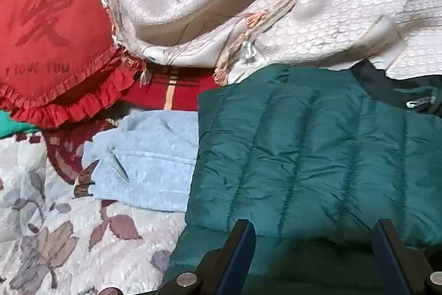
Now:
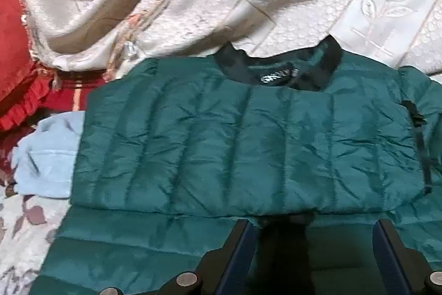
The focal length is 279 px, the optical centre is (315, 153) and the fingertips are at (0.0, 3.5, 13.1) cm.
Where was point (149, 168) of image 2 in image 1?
[305, 191]
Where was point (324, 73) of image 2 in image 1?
out of view
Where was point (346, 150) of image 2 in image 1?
out of view
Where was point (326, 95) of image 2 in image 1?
out of view
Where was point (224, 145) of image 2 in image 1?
[393, 173]
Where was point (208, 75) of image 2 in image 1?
[361, 94]
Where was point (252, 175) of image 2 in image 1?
[423, 206]
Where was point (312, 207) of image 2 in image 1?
out of view
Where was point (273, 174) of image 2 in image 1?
[441, 205]
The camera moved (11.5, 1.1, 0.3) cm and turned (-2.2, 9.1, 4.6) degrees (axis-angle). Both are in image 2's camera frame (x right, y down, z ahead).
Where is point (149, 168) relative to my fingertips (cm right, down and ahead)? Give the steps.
In image 1: (305, 191)
Lens distortion: too large to triangulate
Estimated depth ≈ 22.9 cm
Right of the camera ≈ -15.7 cm
Down from the camera ≈ 1.4 cm
Offset = (right, down, depth) - fingertips = (-15.7, 1.4, 22.9) - (0.0, 3.5, 13.1) = (-15.7, -2.1, 9.8) cm
Between the fingers? no
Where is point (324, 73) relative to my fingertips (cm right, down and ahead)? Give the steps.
In image 1: out of view, so can't triangulate
Estimated depth ≈ 33.5 cm
Right of the camera ≈ 1.2 cm
Down from the camera ≈ -9.9 cm
Offset = (right, down, depth) - fingertips = (1.2, -9.9, 33.5) - (0.0, 3.5, 13.1) = (1.2, -13.4, 20.4) cm
Between the fingers? no
